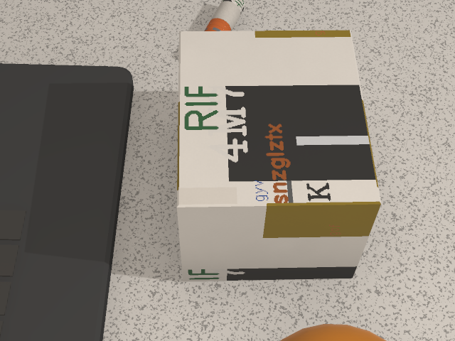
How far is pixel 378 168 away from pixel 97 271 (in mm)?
158

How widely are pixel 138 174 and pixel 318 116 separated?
0.112 m

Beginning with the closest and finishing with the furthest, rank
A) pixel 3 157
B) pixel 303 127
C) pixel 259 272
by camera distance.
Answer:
pixel 303 127
pixel 259 272
pixel 3 157

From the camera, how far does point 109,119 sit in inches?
14.88

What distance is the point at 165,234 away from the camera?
13.91 inches

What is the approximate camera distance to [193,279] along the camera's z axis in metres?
0.337

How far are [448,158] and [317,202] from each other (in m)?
0.133

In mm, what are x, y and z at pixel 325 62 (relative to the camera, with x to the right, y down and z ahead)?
(45, -50, 324)

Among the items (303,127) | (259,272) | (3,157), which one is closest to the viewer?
(303,127)

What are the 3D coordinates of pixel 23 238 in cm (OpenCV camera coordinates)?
(-9.8, 3.3, 33.7)

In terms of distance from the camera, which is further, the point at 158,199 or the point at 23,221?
the point at 158,199

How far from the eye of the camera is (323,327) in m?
0.270

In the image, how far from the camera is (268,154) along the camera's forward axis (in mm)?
294

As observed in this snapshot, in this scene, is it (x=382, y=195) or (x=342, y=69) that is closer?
(x=342, y=69)

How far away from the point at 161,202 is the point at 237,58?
0.288ft

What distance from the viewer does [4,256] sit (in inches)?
13.01

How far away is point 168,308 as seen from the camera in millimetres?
331

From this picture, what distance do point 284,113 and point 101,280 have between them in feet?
0.375

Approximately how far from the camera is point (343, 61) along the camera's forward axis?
325mm

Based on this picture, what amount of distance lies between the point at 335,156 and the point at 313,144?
1.1 centimetres

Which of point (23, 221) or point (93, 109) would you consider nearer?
point (23, 221)

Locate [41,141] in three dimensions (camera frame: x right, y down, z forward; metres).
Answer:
(-0.098, -0.015, 0.369)

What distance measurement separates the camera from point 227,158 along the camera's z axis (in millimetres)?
293
